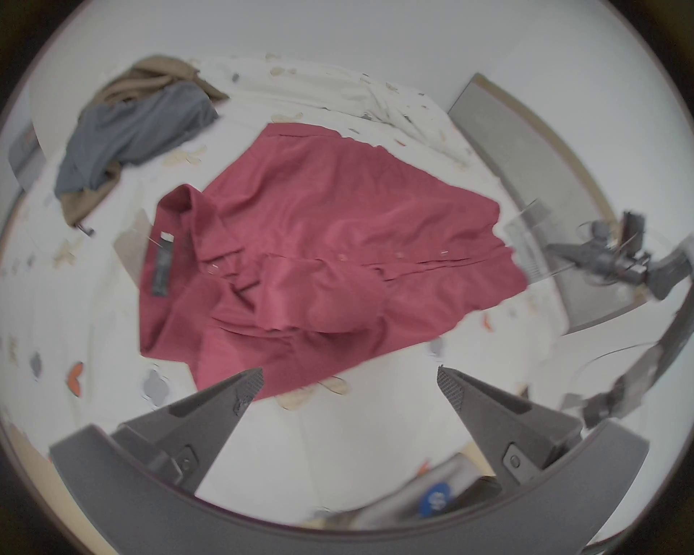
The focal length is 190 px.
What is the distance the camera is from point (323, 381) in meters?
0.18

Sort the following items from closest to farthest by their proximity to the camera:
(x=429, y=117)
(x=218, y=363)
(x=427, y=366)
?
(x=218, y=363)
(x=427, y=366)
(x=429, y=117)

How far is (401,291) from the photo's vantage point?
23.8 cm

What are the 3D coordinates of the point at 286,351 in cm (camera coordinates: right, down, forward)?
(-5.4, 6.5, 15.7)

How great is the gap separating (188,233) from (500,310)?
0.53 meters

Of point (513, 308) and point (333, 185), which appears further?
point (513, 308)

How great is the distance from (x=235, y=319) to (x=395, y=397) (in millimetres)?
196

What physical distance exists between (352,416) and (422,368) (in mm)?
109

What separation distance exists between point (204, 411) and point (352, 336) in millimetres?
150

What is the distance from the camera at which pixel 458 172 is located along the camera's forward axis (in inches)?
20.98

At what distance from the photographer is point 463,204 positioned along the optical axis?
36.9 cm

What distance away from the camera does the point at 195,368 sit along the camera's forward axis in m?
0.12

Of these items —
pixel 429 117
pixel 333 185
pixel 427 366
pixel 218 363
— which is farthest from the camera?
pixel 429 117

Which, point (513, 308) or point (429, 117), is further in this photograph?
point (429, 117)

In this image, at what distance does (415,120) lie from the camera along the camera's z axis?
1.585 feet

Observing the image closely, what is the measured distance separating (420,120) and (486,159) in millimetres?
653

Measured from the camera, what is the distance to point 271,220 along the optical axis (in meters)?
0.22

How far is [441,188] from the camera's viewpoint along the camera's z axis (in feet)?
1.25

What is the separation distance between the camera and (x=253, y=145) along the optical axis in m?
0.23

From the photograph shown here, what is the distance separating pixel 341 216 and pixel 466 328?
0.27 m

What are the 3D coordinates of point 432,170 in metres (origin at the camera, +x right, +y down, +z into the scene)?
(0.238, -0.301, 0.453)

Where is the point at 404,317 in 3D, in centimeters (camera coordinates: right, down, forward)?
(7.0, 4.7, 21.9)

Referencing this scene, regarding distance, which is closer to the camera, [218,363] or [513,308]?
[218,363]
